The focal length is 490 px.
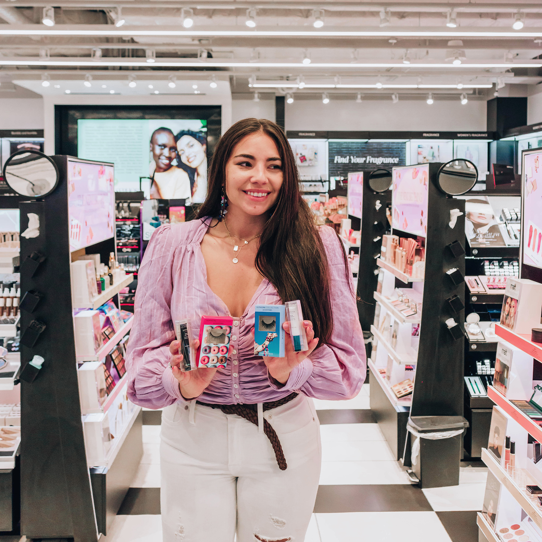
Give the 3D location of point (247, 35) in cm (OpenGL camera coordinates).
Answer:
(-27, 272, -565)

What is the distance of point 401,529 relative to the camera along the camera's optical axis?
8.45 ft

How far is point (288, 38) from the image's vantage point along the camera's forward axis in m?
7.52

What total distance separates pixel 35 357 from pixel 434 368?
2.22m

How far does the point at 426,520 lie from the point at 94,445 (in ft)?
5.90

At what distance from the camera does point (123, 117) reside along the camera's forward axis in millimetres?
9711

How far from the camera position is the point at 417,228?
3295 mm

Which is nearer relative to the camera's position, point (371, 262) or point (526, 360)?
point (526, 360)

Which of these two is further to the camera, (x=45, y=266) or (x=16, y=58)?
(x=16, y=58)

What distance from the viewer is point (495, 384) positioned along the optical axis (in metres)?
2.24

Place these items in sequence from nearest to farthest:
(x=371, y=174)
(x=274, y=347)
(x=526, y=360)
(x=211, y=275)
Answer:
1. (x=274, y=347)
2. (x=211, y=275)
3. (x=526, y=360)
4. (x=371, y=174)

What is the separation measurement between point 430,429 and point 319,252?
199cm

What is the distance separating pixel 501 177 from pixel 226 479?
8321mm

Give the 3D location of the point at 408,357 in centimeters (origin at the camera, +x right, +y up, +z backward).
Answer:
(91, -57, -322)

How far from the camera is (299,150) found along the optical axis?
1003cm

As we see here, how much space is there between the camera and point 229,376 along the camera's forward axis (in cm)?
129

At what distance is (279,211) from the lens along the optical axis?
4.44ft

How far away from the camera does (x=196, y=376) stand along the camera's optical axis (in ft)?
3.98

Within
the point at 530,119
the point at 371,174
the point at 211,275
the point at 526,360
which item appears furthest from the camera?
the point at 530,119

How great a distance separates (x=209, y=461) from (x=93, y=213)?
1855 mm

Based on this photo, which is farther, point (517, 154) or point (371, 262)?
point (517, 154)

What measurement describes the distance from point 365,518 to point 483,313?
5.30 feet

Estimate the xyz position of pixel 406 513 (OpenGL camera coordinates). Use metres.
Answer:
(0.76, -1.35, -2.71)
